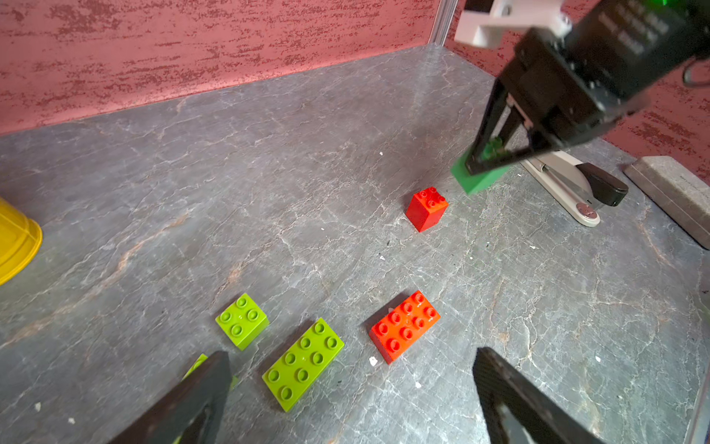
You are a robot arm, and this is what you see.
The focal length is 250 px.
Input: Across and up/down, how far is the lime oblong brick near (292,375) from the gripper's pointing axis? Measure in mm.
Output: Move the gripper 49 millimetres to the left and 108 millimetres down.
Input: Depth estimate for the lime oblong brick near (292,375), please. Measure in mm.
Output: It's 202 millimetres away.
